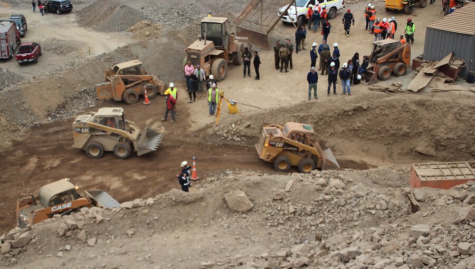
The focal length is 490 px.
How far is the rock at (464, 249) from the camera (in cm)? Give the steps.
Opposite edges: (457, 247), (471, 247)
True size: about 26.6 cm
Size in pixels = 471 - 457 = 14 px
Distance = focal length * true size / size in pixels = 490 * 26.6 / 14 = 931.0 cm
